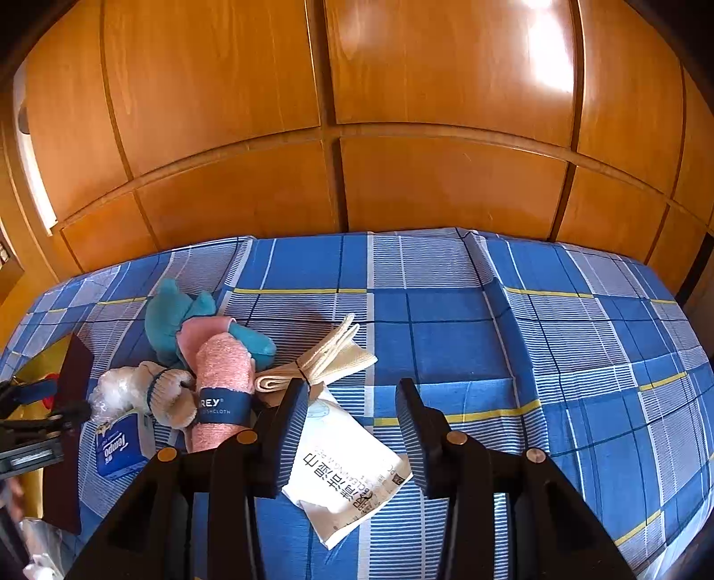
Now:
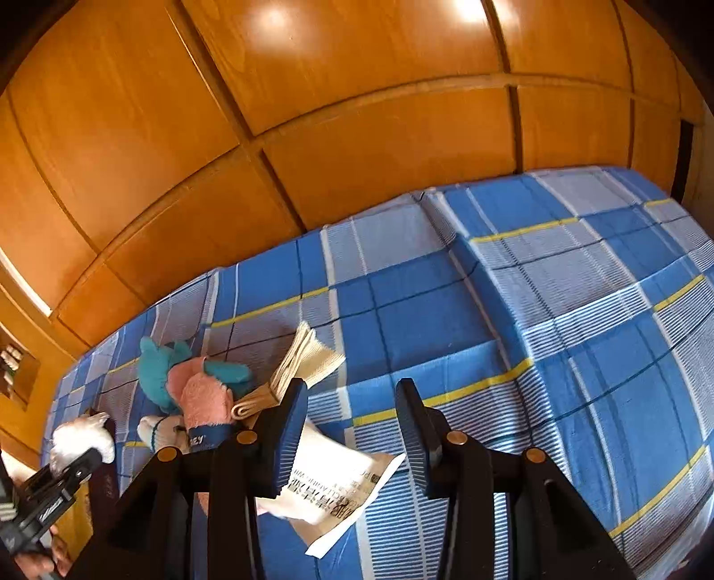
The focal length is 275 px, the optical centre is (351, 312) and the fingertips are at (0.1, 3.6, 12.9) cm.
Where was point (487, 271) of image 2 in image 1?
[514, 318]
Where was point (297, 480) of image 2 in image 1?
[325, 466]
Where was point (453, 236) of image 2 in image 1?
[490, 279]
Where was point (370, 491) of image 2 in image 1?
[390, 490]
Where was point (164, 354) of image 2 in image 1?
[184, 302]
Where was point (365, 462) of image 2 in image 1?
[394, 459]
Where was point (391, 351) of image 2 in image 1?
[419, 364]
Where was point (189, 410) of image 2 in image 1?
[208, 368]
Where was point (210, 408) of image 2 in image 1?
[233, 373]
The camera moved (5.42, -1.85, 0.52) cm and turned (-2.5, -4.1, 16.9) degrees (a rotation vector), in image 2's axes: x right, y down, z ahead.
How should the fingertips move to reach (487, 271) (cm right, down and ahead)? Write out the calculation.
Match in image 1: (514, 318)
Lens distortion: too large to triangulate
Depth ≈ 22.7 cm
Right of the camera ≈ 12.4 cm
Down from the camera ≈ -3.7 cm
From the fingertips = (right, down, depth) - fingertips = (12.4, -3.7, 22.7) - (0.1, 3.6, 12.9) = (12.3, -7.3, 9.8) cm
Between the fingers? no
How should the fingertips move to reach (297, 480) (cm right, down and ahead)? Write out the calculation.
Match in image 1: (325, 466)
Lens distortion: too large to triangulate
Depth ≈ 14.1 cm
Right of the camera ≈ -3.2 cm
Down from the camera ≈ 10.1 cm
From the fingertips = (right, down, depth) - fingertips = (-3.2, 10.1, 14.1) - (0.1, 3.6, 12.9) = (-3.3, 6.5, 1.2) cm
Between the fingers? no
